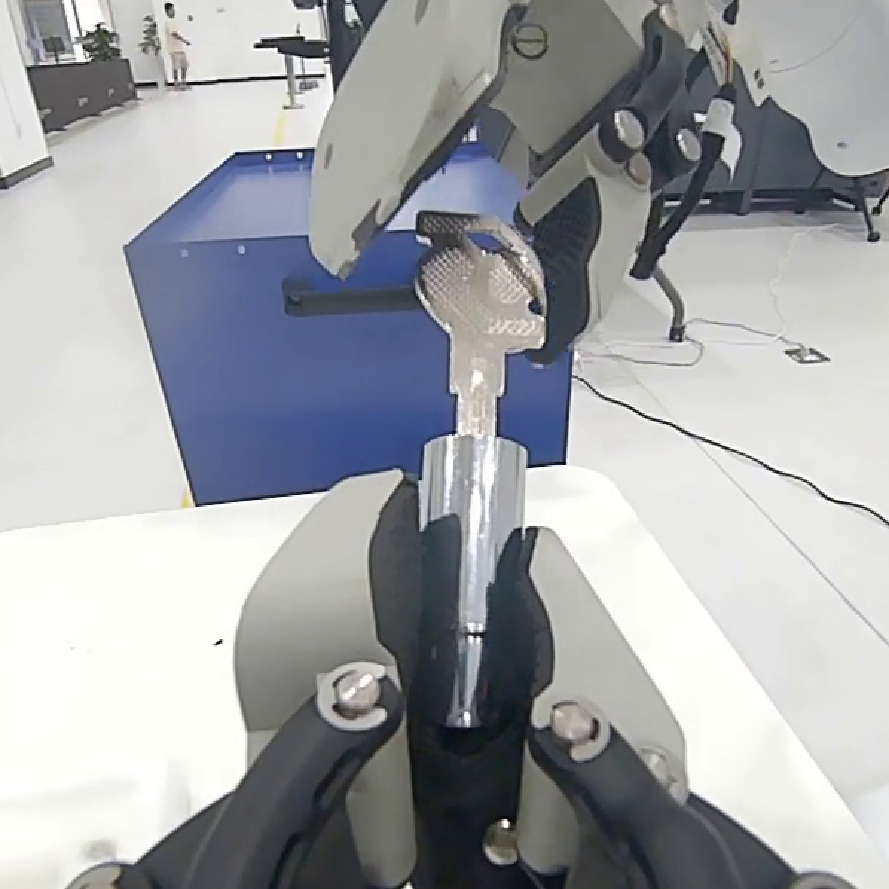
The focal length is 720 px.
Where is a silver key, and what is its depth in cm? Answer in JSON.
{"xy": [483, 293], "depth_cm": 14.5}
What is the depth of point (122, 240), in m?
3.815
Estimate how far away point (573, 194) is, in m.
0.180
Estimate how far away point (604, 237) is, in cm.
17.8
